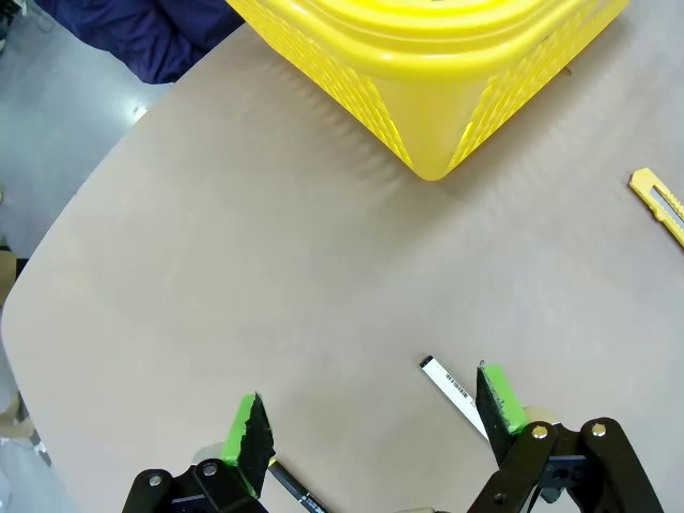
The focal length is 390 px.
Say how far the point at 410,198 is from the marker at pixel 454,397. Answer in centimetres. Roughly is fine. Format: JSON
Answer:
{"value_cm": 13}
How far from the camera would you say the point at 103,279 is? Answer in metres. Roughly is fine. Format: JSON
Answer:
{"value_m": 0.29}
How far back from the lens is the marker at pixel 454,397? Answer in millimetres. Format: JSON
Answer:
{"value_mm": 227}
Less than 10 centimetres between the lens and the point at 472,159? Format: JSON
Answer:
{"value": false}
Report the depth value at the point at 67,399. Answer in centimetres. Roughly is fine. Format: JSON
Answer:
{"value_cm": 29}
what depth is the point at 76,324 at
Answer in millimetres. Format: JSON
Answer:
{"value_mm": 295}
